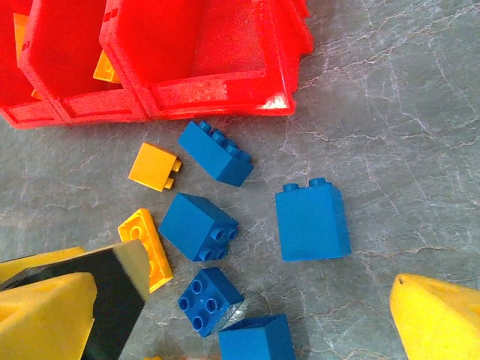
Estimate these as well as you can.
Q: Along the camera's left-right direction, which way would the yellow brick at (139, 226) have to move to get closer to the blue block at (310, 214): left or right?
A: right
Q: To get the yellow brick at (139, 226) more centred, should the arm rotate the camera a bit left?
A: yes
Q: If a portrait-mode effect kept the foreground crisp and blurred the background, which of the blue block at (310, 214) or the yellow brick at (139, 226) would end up sharper?
A: the blue block
Q: If the only one of the blue block at (310, 214) and the yellow brick at (139, 226) left unmoved is the one nearest the lens, is the yellow brick at (139, 226) left unmoved?
A: no
